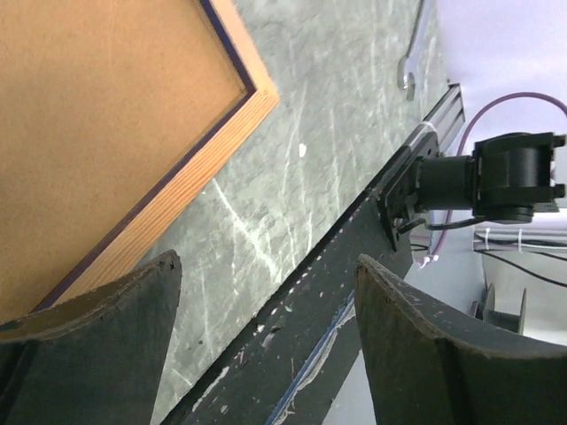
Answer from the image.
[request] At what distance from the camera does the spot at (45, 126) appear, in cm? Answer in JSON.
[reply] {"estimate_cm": 14.3}
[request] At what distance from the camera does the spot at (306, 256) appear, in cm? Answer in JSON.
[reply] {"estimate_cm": 30.1}
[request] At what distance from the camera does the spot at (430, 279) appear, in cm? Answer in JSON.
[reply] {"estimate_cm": 52.5}
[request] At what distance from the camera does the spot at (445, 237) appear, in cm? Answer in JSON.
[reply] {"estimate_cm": 57.9}
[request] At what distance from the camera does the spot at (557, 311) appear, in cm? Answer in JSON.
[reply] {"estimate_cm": 87.5}
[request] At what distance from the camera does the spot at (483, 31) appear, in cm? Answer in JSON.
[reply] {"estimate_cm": 58.9}
